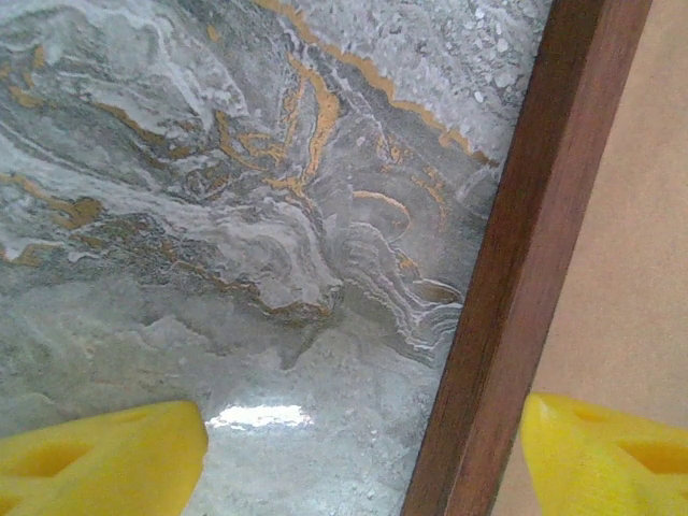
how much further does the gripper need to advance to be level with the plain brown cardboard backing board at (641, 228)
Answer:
about 54 millimeters
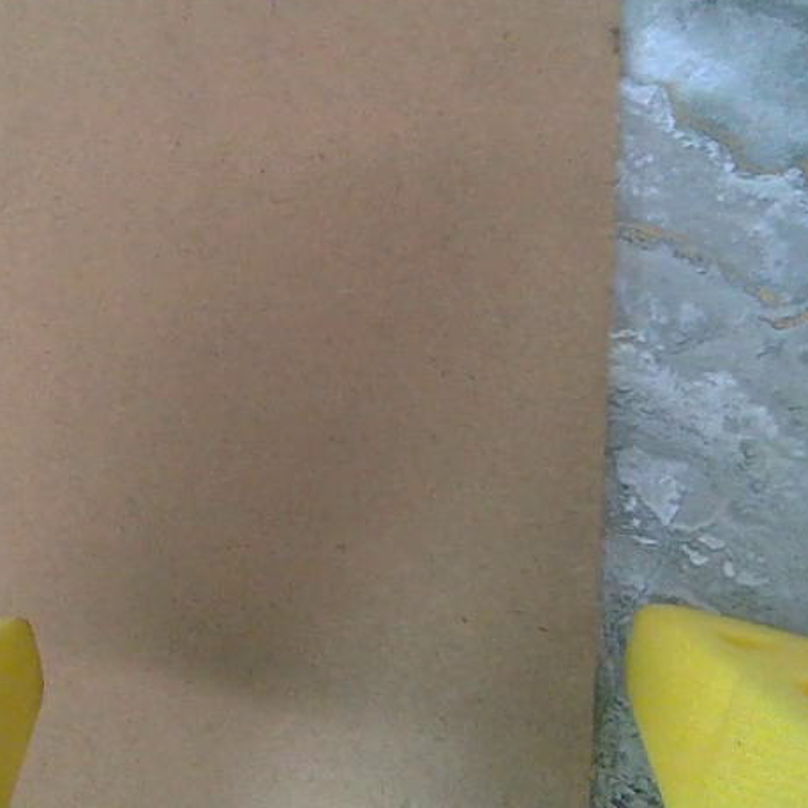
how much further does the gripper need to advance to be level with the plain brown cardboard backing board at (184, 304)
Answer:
about 47 millimeters
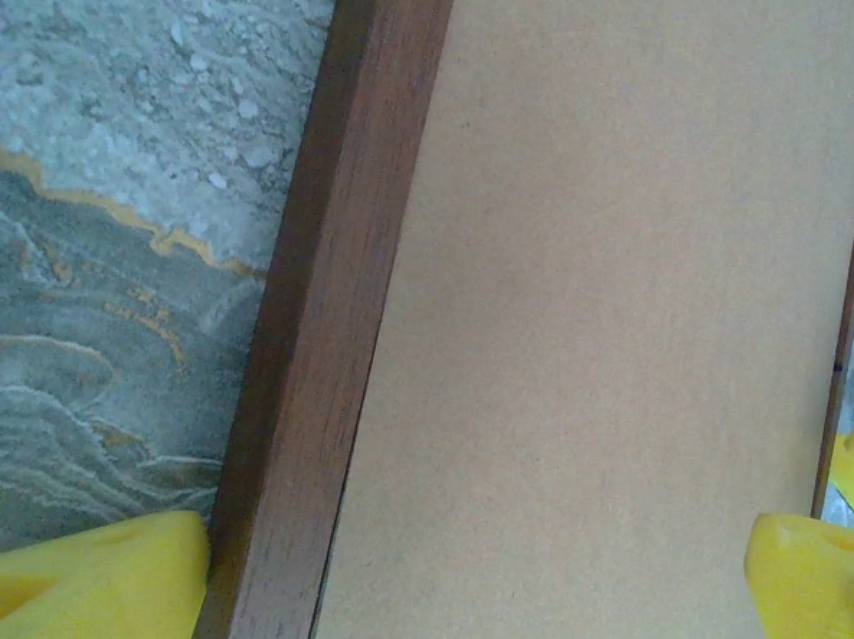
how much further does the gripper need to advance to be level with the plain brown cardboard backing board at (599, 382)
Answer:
about 79 millimeters
